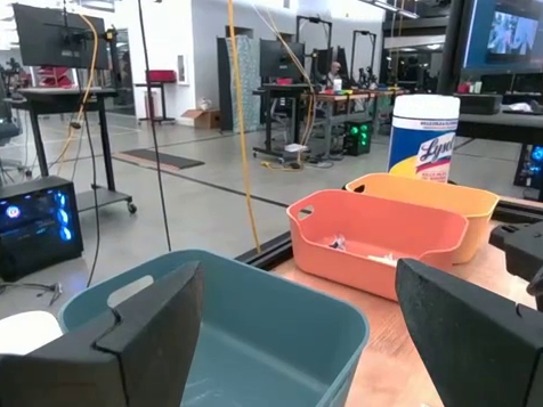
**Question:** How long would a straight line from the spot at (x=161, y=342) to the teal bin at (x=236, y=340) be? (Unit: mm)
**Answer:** 285 mm

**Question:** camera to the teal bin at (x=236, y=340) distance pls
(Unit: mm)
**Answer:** 340 mm

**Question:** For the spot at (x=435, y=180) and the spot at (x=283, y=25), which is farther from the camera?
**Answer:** the spot at (x=283, y=25)

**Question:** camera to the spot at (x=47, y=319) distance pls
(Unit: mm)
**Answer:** 316 mm

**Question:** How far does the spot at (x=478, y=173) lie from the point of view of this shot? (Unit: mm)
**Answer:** 3413 mm

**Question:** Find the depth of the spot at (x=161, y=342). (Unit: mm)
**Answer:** 73 mm

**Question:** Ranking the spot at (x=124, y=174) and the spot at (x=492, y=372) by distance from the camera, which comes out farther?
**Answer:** the spot at (x=124, y=174)

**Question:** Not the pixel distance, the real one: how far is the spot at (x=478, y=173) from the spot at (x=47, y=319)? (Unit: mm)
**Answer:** 3756 mm

